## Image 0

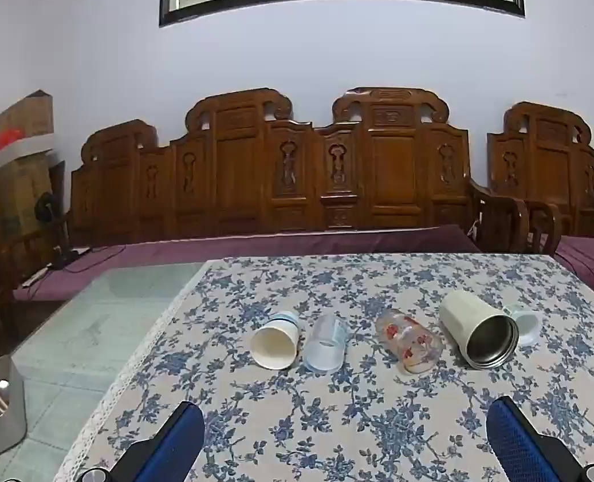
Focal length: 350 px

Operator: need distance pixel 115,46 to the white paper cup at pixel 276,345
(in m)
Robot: 1.98 m
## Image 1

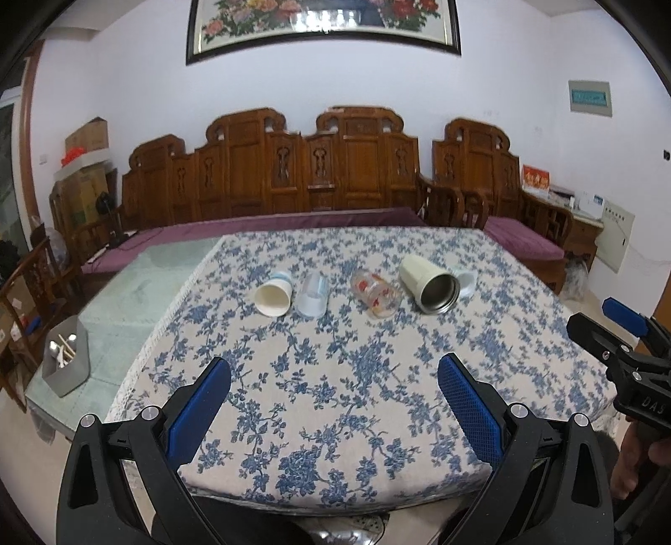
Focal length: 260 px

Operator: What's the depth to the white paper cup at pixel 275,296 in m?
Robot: 0.48 m
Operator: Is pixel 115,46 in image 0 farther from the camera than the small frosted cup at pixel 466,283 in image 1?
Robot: yes
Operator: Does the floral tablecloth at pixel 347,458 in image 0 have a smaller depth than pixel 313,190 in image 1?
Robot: yes
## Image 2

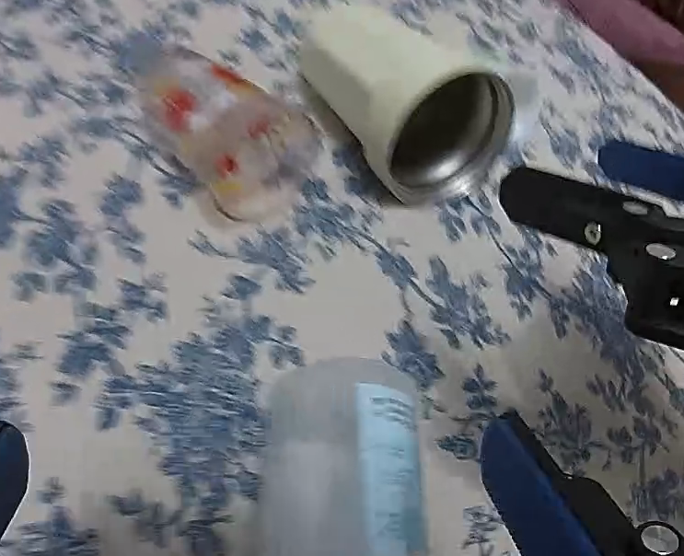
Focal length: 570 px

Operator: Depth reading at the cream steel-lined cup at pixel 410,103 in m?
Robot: 0.27 m
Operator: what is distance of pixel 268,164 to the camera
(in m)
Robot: 0.32 m
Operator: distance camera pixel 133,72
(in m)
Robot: 0.38 m
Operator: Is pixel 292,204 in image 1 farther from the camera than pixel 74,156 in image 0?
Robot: no
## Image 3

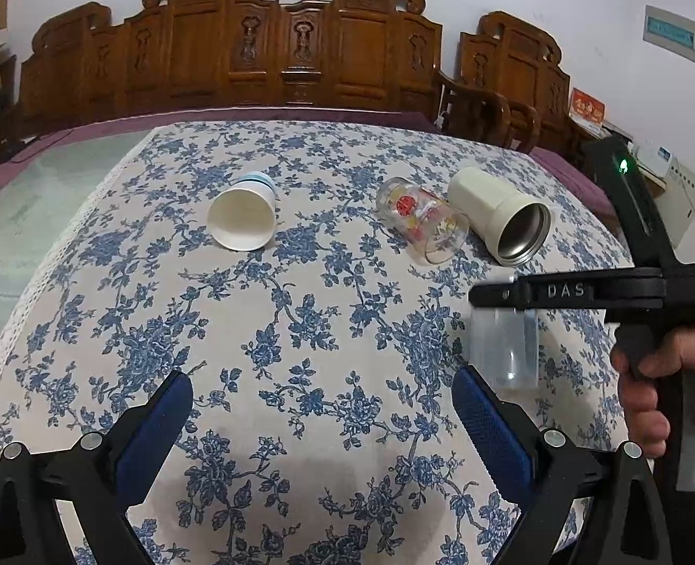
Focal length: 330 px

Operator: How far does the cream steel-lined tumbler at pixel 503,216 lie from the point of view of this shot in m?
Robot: 0.33 m
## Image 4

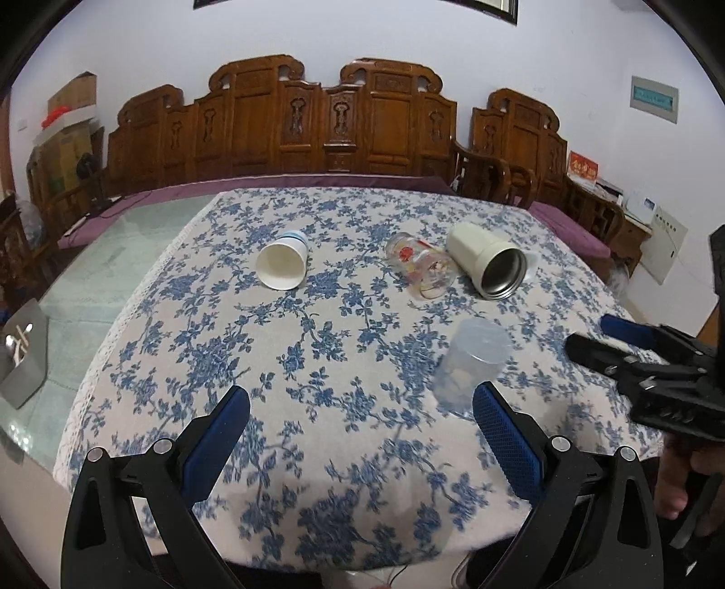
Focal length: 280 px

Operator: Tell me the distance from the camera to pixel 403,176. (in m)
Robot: 1.26 m
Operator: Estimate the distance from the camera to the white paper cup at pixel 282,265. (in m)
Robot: 0.37 m
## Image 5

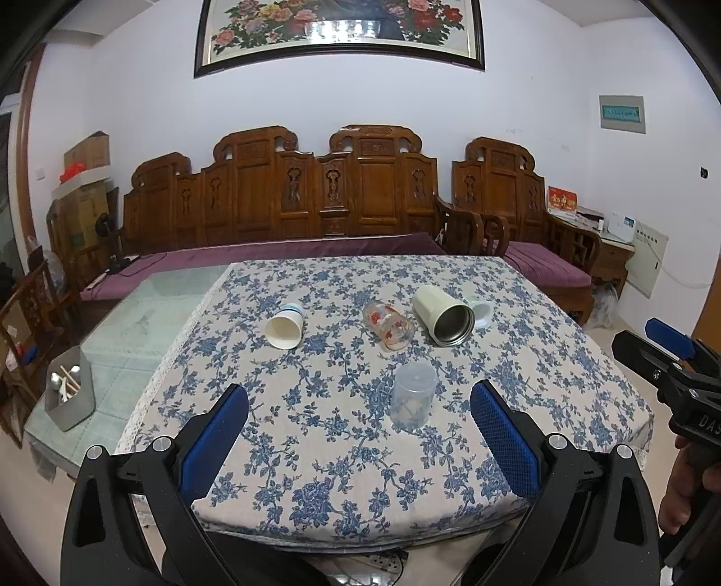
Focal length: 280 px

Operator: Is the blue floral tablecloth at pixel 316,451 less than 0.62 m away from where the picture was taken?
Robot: yes
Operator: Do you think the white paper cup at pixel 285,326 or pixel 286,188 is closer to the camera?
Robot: the white paper cup at pixel 285,326
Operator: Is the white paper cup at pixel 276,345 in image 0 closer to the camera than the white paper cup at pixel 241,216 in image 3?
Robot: no
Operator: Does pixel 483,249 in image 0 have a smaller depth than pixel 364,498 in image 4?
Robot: no
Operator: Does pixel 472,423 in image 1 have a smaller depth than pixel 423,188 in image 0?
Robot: yes
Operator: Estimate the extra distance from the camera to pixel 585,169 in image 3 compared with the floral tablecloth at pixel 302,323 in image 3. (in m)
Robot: 0.96 m
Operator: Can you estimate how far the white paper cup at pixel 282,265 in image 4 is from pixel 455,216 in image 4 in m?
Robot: 0.47 m
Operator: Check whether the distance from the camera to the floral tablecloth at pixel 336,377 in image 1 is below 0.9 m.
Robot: yes
